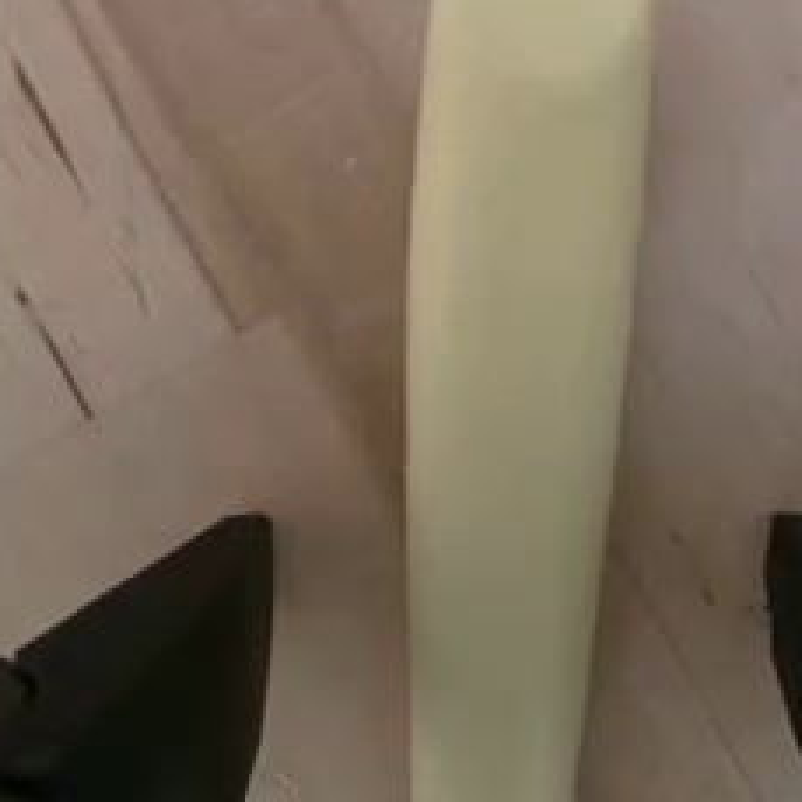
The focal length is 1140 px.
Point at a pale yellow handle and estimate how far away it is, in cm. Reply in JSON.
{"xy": [516, 439], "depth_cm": 9.8}
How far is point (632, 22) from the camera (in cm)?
8.7
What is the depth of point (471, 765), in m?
0.10
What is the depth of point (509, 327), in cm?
9.7
